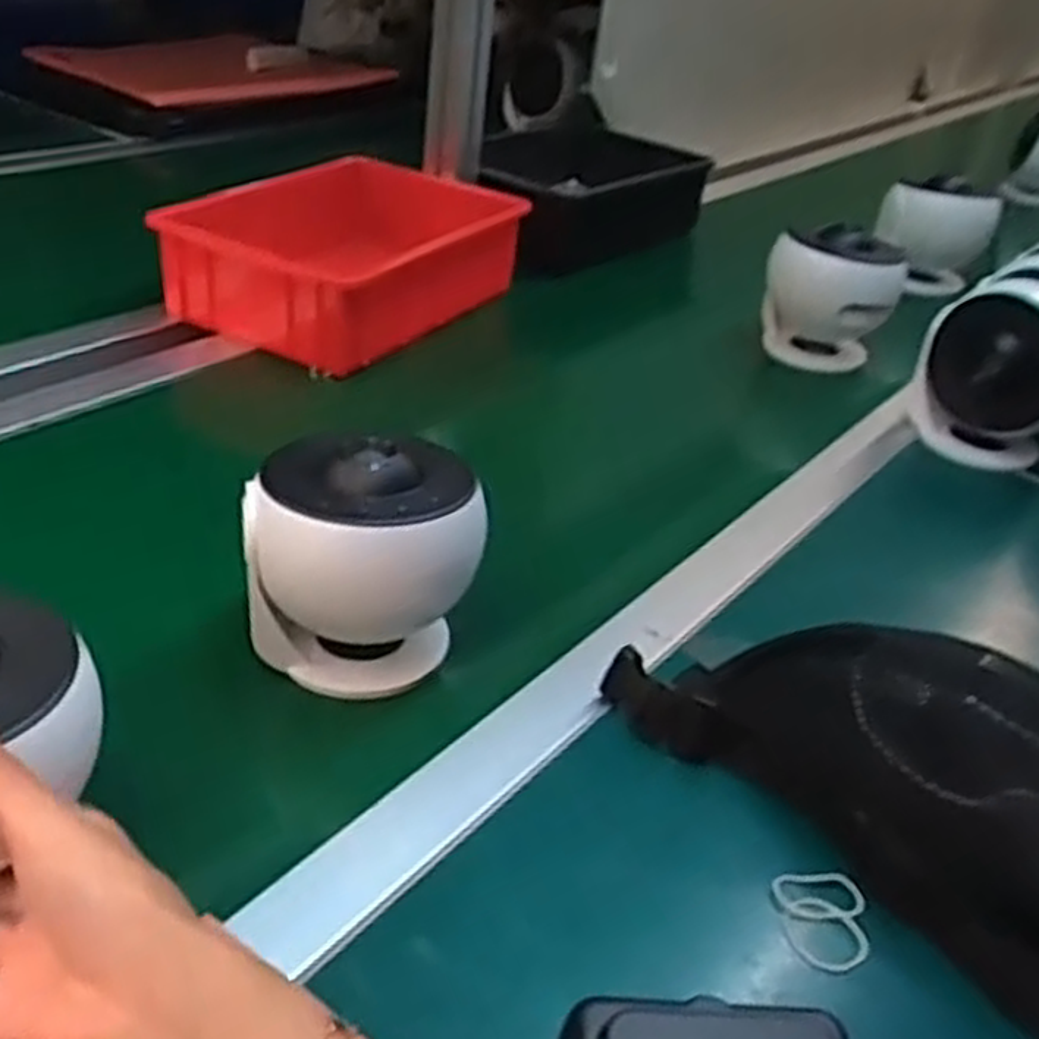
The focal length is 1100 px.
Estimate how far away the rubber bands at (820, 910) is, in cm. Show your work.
Opposite edges: (829, 872), (829, 974)
True size ≈ 4.3 cm
Size in pixels = 974 - 872 = 102 px
Depth = focal length * true size / size in pixels = 1100 * 4.3 / 102 = 46.4 cm
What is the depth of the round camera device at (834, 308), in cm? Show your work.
Opposite edges: (834, 223), (834, 373)
True size ≈ 14.1 cm
Size in pixels = 373 - 223 = 150 px
Depth = focal length * true size / size in pixels = 1100 * 14.1 / 150 = 103.4 cm
